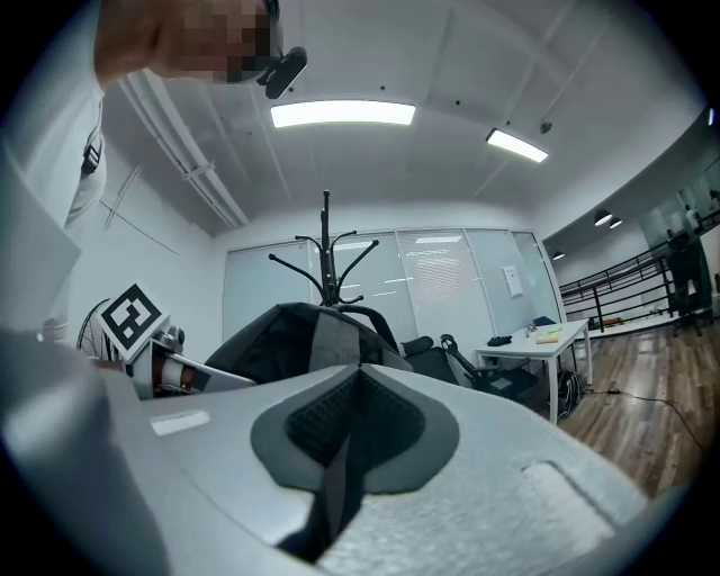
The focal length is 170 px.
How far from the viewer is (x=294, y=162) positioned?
1.920 meters

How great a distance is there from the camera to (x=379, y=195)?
2162 millimetres

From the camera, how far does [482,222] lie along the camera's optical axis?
2220mm

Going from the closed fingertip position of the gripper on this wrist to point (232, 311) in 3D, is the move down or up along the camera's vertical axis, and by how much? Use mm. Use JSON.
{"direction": "down", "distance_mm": 251}

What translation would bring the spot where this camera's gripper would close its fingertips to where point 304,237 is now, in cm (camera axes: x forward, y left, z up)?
(58.1, 23.0, 24.4)

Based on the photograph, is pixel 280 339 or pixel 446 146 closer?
pixel 280 339

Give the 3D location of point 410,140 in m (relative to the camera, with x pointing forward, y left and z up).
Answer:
(1.841, -0.666, 1.925)

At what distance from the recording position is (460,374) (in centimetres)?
142.3

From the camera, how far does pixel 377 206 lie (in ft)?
6.902

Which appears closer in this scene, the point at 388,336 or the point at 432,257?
the point at 388,336

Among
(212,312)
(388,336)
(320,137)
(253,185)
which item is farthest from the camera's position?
(253,185)

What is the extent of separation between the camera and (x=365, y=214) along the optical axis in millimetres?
2053

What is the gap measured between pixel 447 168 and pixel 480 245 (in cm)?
136.6

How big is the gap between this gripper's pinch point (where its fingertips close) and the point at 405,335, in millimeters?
1699

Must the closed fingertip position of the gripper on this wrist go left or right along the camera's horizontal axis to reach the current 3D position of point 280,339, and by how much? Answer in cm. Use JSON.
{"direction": "left", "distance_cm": 9.3}

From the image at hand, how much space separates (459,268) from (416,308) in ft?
2.659

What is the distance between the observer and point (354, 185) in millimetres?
2173

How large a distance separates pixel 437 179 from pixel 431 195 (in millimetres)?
430

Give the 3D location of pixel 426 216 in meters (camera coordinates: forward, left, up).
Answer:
(2.132, -0.899, 0.902)

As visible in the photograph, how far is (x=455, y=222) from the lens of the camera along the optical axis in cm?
215.6

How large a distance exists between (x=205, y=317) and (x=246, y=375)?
1973 mm

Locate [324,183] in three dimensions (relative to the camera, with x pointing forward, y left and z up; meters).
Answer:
(2.137, 0.497, 1.375)

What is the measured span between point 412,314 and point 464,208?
6.165ft

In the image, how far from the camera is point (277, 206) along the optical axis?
198.8cm

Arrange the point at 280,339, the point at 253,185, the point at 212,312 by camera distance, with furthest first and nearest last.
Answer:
the point at 253,185
the point at 212,312
the point at 280,339

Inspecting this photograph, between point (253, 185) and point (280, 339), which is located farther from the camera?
point (253, 185)

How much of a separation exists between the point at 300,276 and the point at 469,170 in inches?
121.58
